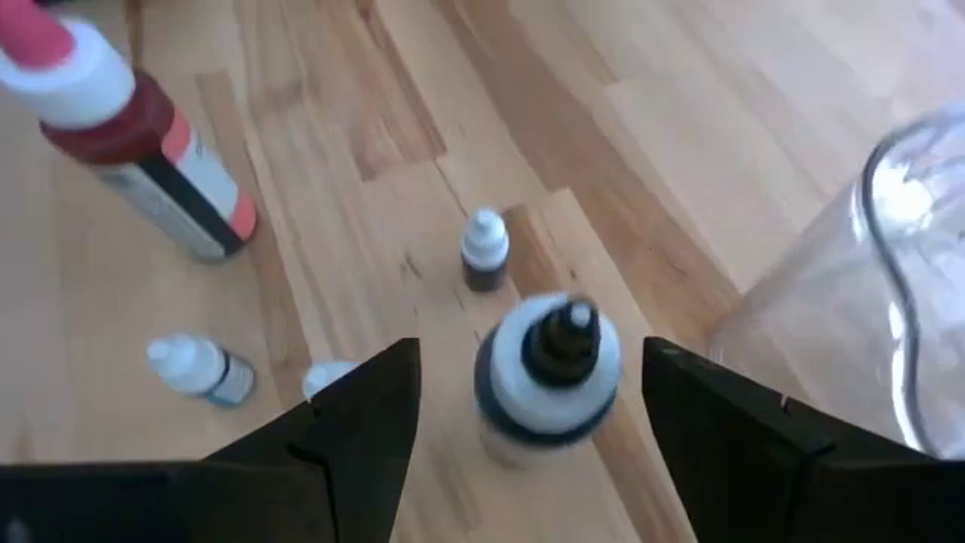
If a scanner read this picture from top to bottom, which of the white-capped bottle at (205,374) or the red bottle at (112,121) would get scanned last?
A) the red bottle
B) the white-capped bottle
B)
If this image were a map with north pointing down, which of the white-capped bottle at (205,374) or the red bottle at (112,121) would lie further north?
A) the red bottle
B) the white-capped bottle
B)
